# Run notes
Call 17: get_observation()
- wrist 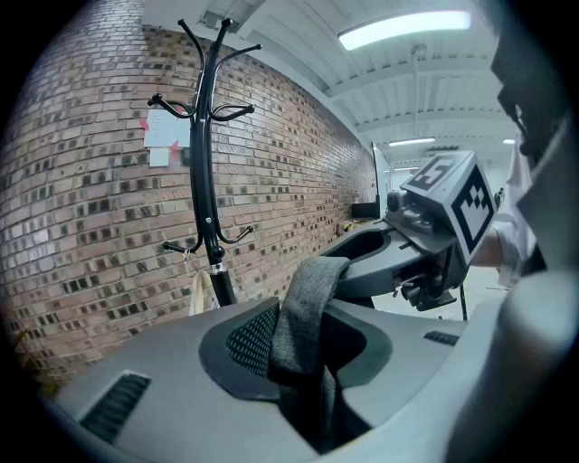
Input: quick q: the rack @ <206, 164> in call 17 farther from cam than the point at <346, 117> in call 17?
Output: No
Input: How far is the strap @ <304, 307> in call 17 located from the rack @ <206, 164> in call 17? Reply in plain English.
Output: Approximately 35.4 centimetres.
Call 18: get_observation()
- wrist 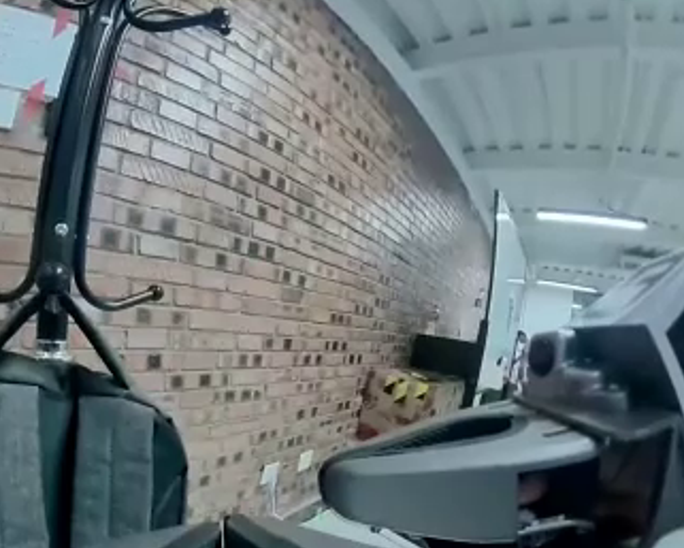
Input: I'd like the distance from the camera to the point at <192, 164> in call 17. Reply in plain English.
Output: That's 26.4 centimetres.
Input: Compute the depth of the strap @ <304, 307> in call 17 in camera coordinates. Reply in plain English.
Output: About 9.2 centimetres from the camera.
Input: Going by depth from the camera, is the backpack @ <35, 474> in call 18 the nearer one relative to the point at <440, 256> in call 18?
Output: Yes
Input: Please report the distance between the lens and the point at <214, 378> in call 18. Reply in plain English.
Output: Roughly 86.8 centimetres from the viewpoint.
